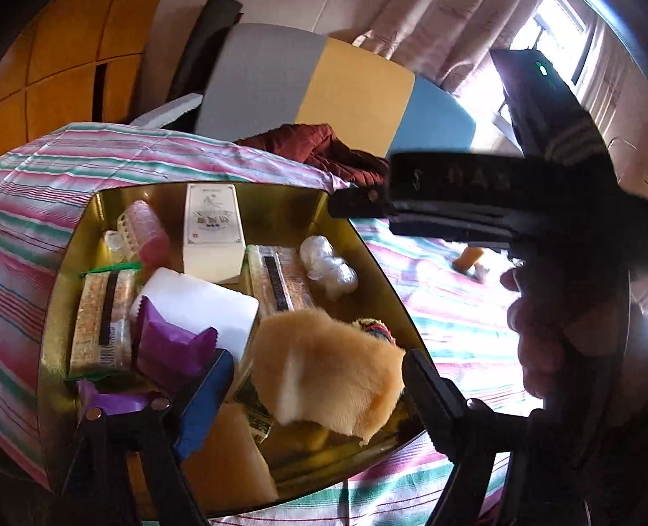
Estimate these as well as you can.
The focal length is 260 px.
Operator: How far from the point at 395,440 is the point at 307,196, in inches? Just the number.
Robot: 10.8
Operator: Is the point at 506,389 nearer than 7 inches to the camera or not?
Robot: nope
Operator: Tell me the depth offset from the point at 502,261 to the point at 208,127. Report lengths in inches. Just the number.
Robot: 8.9
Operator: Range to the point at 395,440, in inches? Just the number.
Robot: 6.4
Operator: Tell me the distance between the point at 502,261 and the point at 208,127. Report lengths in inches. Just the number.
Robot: 43.6
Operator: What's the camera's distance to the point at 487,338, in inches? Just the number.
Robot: 13.0
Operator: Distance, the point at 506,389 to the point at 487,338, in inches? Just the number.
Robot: 3.5
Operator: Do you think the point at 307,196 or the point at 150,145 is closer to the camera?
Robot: point at 307,196
